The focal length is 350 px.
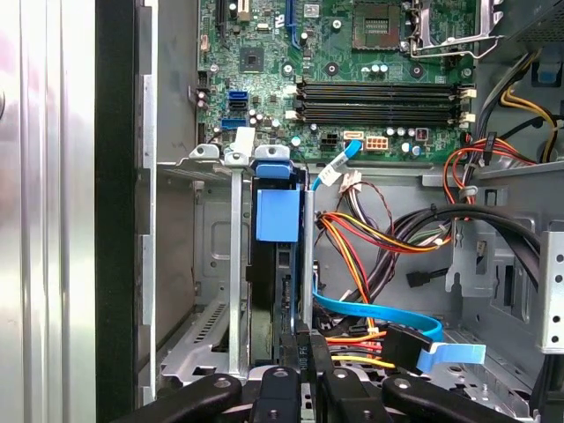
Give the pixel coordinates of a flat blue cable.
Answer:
(388,317)

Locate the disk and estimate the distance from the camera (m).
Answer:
[279, 256], 0.182 m

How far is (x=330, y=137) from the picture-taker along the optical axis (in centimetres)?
30.2

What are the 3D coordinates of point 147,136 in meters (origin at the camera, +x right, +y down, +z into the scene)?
(-0.064, -0.038, 0.165)

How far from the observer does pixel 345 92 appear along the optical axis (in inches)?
11.90

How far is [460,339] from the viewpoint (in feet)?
0.955

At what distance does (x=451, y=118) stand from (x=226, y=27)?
213 mm

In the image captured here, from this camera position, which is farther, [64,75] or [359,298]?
[64,75]

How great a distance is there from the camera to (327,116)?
0.997 feet

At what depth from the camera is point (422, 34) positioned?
11.69 inches

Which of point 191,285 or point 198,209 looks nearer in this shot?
point 191,285

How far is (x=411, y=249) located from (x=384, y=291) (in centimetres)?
8.8

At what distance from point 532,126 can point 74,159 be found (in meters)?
0.432

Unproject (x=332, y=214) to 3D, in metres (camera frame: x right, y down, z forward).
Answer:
(0.040, -0.001, 0.274)

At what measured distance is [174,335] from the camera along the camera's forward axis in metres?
0.241

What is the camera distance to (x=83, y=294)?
0.344 meters

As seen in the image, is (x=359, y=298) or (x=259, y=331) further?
(x=359, y=298)

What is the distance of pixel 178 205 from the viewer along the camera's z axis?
278mm

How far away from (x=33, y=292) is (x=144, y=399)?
249 mm
